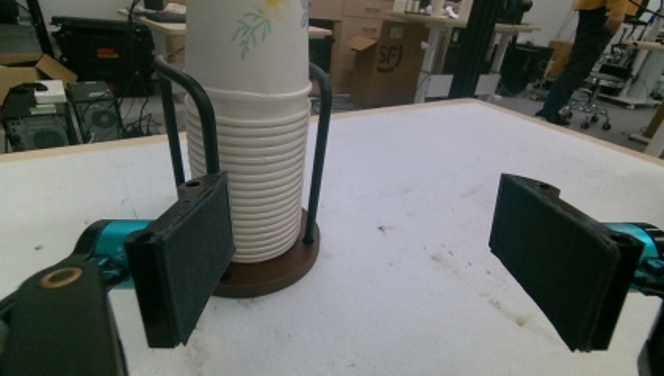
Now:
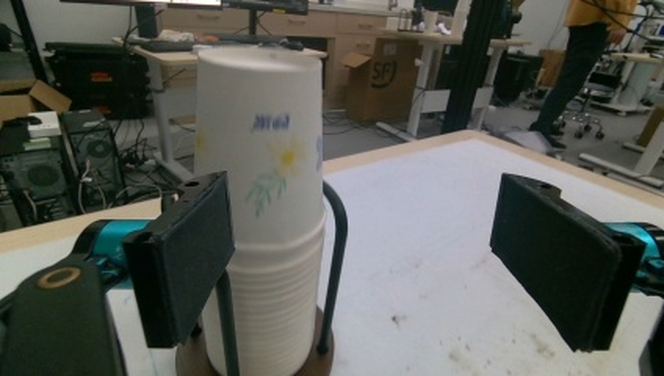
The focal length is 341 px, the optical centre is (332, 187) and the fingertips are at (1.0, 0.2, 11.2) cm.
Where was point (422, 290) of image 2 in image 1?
[410, 209]
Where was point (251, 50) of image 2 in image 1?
out of view
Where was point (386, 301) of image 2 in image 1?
[373, 215]
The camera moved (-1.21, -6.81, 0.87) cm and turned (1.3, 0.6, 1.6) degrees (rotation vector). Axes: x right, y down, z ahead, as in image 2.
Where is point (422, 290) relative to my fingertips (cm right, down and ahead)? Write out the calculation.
Match in image 1: (410, 209)
Lens distortion: small
Corrected for the turn = (410, 209) rotated by (-1.3, -0.6, -1.6) degrees = (407, 215)
Disparity in y = 215 - 290 = -75 px
Pixels from centre = 215 - 187 = 28 px
Depth = (focal length · move down - pixels from centre · move ahead) / disparity = (341 · (-6.81) - 28 · 0.87) / (-75) = (-2322.21 - 24.36) / (-75) = -2346.57 / (-75) = 31.3 cm
Right of the camera = (x - centre x) · depth / focal length = (422 - 332) · 31.3 / 341 = 8.3 cm
Down from the camera = (y - centre y) · depth / focal length = (290 - 187) · 31.3 / 341 = 9.5 cm
From the fingertips = (right, down, depth) - fingertips = (8.3, 9.5, 31.3) - (1.0, 0.2, 11.2) = (7.3, 9.3, 20.1) cm
Is that point where the fingertips would close? no
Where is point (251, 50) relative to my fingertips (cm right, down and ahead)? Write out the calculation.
Match in image 1: out of view, so can't triangulate
Depth by eye ≈ 14.9 cm
Right of the camera = (x - centre x) · depth / focal length = (251 - 332) · 14.9 / 341 = -3.5 cm
Down from the camera = (y - centre y) · depth / focal length = (50 - 187) · 14.9 / 341 = -6.0 cm
From the fingertips = (right, down, depth) - fingertips = (-3.5, -6.0, 14.9) - (1.0, 0.2, 11.2) = (-4.5, -6.2, 3.7) cm
Is that point where the fingertips would close? no
